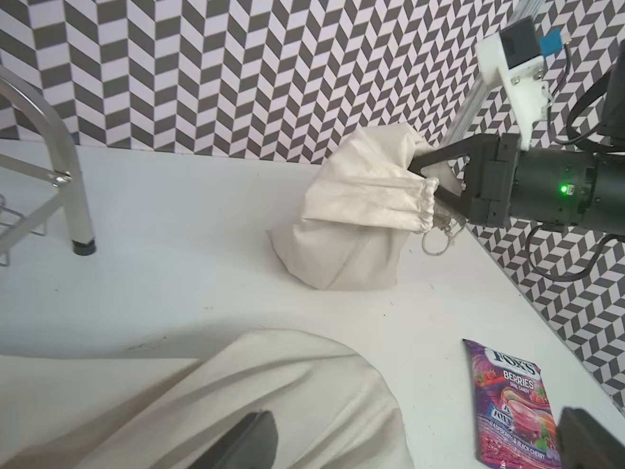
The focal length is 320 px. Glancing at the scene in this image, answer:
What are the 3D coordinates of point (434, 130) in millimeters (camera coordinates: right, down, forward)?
(294, -233, 711)

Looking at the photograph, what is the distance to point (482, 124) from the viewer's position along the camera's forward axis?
2.230ft

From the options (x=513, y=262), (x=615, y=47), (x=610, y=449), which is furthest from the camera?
(x=513, y=262)

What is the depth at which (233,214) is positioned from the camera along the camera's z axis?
0.48 meters

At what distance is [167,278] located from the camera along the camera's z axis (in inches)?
14.99

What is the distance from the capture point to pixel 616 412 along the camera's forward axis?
0.44 metres

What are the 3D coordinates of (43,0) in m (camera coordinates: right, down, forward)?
(-0.263, -0.225, 0.401)

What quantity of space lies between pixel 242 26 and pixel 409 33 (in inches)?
10.82

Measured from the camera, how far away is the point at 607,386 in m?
0.52

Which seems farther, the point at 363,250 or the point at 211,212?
the point at 211,212

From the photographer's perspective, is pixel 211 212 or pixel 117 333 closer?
pixel 117 333

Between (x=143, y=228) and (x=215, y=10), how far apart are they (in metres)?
0.27

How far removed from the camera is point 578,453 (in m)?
0.07

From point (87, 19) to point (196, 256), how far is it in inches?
10.58

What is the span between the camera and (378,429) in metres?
0.25

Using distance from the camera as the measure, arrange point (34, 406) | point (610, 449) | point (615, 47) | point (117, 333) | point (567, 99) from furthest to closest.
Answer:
point (567, 99)
point (615, 47)
point (117, 333)
point (34, 406)
point (610, 449)

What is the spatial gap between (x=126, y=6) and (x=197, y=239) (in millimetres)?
255

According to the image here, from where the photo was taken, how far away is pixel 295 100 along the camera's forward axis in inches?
21.55

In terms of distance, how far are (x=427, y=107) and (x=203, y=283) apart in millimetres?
551

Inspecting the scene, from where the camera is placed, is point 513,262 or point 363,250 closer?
point 363,250

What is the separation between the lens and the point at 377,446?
9.67 inches

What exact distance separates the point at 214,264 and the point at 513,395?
0.41 m

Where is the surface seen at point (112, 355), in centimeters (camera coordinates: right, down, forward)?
(-16.2, 9.6, 31.8)
